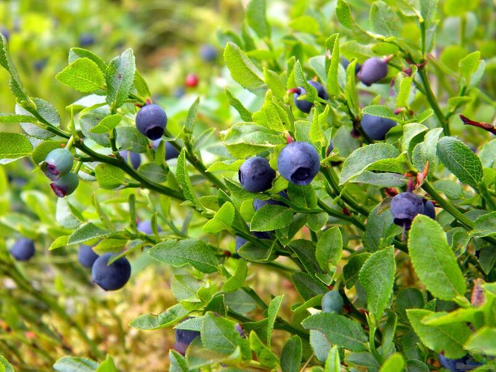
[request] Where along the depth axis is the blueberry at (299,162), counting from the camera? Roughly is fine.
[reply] Approximately 15 cm
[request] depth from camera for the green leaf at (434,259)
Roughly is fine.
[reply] Approximately 14 cm
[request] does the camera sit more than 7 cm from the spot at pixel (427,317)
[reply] Yep
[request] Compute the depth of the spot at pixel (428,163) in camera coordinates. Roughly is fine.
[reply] Approximately 15 cm
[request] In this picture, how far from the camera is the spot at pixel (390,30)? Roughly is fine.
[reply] Approximately 20 cm
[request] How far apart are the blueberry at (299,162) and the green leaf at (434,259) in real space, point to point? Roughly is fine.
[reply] Approximately 3 cm
